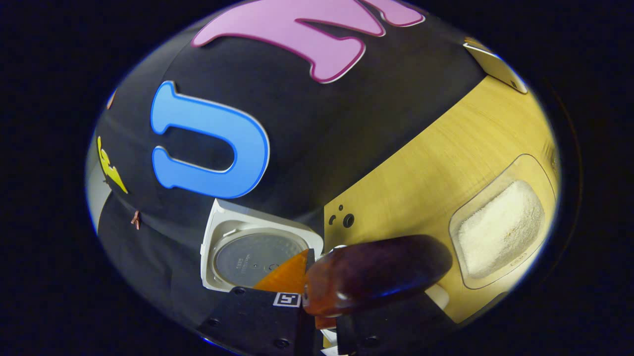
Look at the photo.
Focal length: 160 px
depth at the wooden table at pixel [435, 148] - 35.5 centimetres
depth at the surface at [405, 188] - 41.1 centimetres
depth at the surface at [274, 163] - 34.3 centimetres
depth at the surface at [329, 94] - 23.4 centimetres
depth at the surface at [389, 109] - 28.7 centimetres
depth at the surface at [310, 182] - 45.0 centimetres
